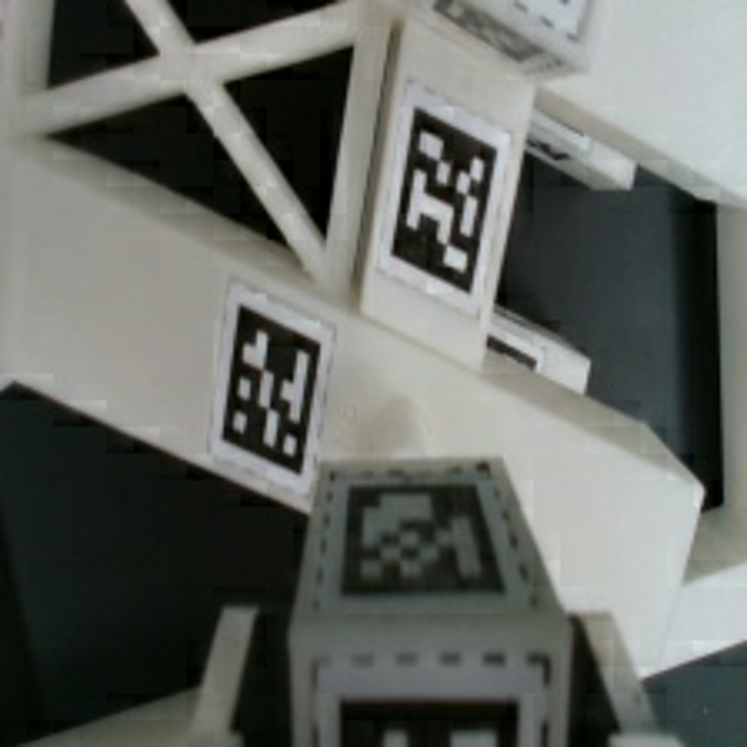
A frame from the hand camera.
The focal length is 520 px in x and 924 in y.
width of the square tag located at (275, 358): 27 mm.
